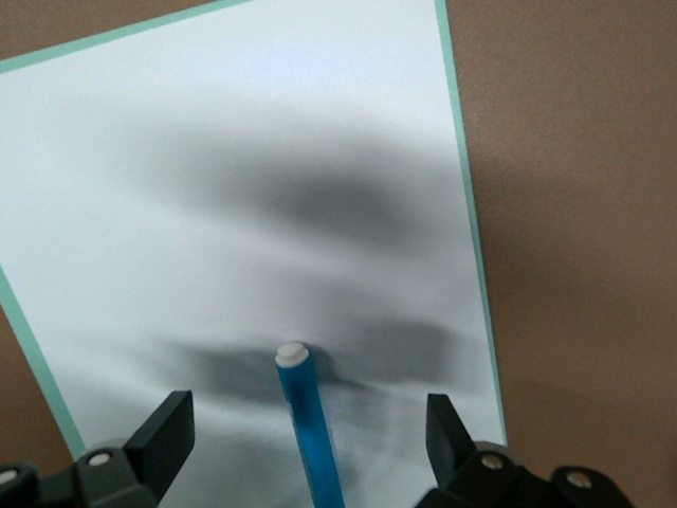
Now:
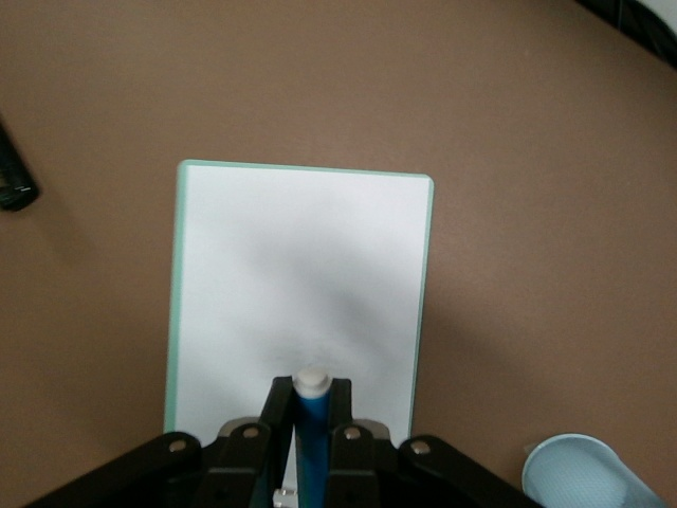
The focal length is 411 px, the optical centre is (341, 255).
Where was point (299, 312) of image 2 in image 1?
[255, 314]
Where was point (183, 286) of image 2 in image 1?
[36, 330]
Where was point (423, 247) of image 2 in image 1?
[452, 117]
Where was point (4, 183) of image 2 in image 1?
out of view
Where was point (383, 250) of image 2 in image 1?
[374, 149]
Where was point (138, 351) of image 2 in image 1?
[16, 453]
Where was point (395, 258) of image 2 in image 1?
[401, 159]
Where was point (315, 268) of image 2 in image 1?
[255, 225]
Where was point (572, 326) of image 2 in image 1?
out of view
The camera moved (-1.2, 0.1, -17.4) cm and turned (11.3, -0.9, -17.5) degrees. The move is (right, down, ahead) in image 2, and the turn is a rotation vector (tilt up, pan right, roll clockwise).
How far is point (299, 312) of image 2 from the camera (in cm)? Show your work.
Same point in image 1: (255, 314)
Lens distortion: small
Corrected for the turn = (255, 314) rotated by (-11.3, 0.9, 17.5) degrees = (231, 369)
Parallax in x = 231 − 299 = -68 px
Pixels from centre = 231 − 341 = -110 px
Depth = (focal length × move right − pixels from centre × move ahead) / parallax = (411 × (-1.2) − (-110) × (-17.4)) / (-68) = (-493.2 − 1914) / (-68) = -2407.2 / (-68) = 35.4 cm
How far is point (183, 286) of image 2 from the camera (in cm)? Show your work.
Same point in image 1: (36, 330)
Lens distortion: small
Corrected for the turn = (36, 330) rotated by (-11.3, 0.9, 17.5) degrees = (15, 316)
Parallax in x = 15 − 183 = -168 px
Pixels from centre = 15 − 341 = -326 px
Depth = (focal length × move right − pixels from centre × move ahead) / parallax = (411 × (-1.2) − (-326) × (-17.4)) / (-168) = (-493.2 − 5672.4) / (-168) = -6165.6 / (-168) = 36.7 cm
